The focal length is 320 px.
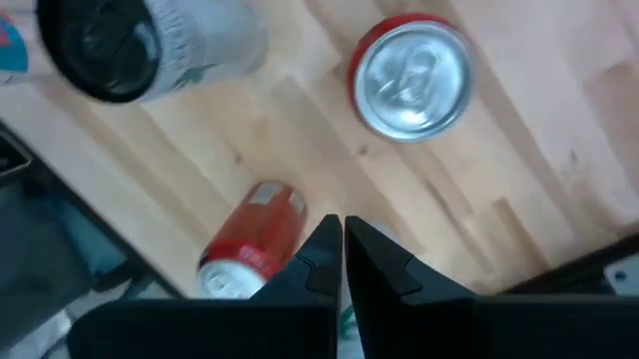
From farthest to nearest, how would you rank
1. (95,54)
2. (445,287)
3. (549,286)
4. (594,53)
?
(549,286), (594,53), (95,54), (445,287)

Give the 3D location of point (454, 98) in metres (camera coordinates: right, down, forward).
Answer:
(0.065, -0.037, 0.154)

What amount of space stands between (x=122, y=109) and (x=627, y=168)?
45.6 centimetres

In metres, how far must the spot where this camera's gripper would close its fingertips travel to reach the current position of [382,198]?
0.207

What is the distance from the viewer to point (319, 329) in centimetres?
3.5

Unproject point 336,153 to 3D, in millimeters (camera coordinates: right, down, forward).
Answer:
(17, -22, 301)

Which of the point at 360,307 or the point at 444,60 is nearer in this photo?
the point at 360,307

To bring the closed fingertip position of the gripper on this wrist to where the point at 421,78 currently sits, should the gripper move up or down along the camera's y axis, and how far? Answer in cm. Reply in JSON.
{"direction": "up", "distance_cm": 6.5}

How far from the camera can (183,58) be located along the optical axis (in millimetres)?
144

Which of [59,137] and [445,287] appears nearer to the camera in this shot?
[445,287]

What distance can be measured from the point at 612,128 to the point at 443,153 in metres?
0.128

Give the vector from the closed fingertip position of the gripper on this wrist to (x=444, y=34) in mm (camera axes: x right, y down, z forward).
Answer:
(47, -83, 37)

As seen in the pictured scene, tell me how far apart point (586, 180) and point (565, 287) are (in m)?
0.099

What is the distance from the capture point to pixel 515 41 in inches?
9.66

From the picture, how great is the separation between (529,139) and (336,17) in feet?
0.617

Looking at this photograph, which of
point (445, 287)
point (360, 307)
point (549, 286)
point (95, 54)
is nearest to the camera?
point (445, 287)

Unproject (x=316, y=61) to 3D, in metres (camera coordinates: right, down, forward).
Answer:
(-0.002, -0.098, 0.275)

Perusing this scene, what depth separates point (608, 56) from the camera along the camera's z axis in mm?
239

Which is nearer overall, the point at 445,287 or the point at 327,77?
the point at 445,287

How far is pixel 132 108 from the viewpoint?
1.046ft

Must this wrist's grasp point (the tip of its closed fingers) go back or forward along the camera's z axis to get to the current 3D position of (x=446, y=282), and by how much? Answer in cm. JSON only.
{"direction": "back", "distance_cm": 4.6}

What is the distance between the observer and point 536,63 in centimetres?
24.8

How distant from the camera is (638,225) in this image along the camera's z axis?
0.915ft

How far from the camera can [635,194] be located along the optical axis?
271 mm

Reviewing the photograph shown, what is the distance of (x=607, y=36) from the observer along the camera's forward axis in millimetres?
235

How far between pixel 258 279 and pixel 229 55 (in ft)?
0.469

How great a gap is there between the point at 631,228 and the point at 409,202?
190mm
